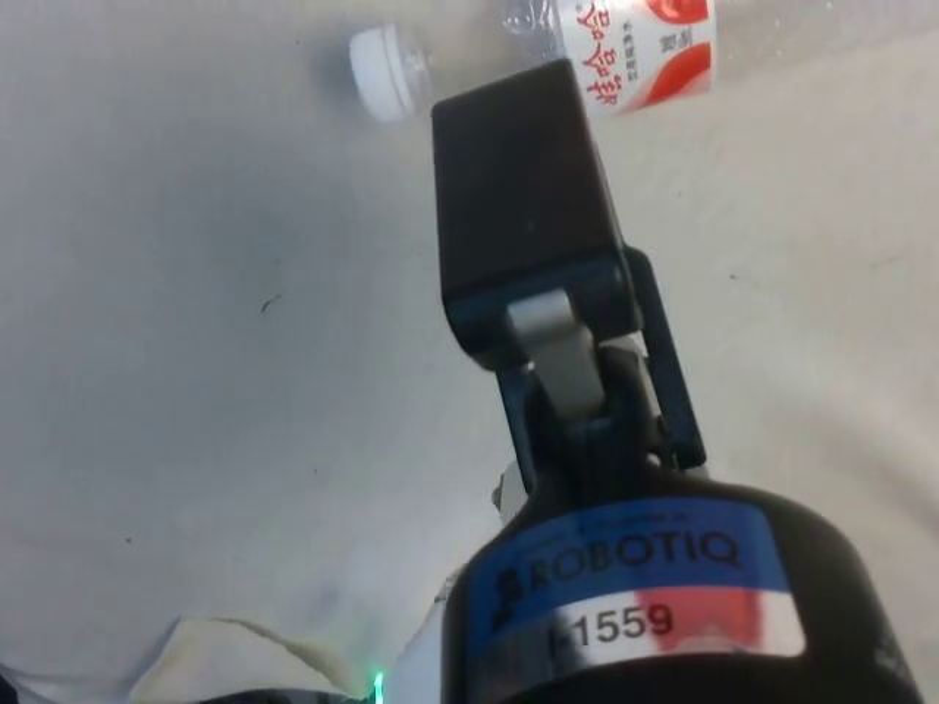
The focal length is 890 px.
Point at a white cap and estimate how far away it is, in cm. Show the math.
Pixel: (389, 71)
Endpoints: (355, 82), (405, 69)
Size in pixels = √((405 − 355)² + (82 − 69)²) = 52 px
Actual size ≈ 1.8 cm
Depth = focal length × actual size / size in pixels = 890 × 1.8 / 52 = 30.8 cm
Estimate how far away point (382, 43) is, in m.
0.313
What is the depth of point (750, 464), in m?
0.543
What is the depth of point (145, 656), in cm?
64.3
